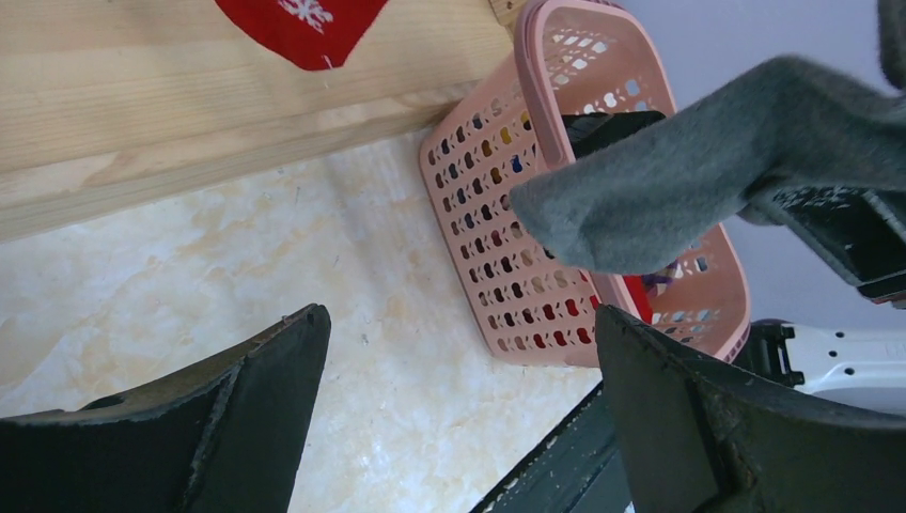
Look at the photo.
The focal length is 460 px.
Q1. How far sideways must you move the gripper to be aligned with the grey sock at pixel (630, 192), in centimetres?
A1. 6.1 centimetres right

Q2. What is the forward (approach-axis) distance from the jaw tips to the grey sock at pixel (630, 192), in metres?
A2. 0.044 metres

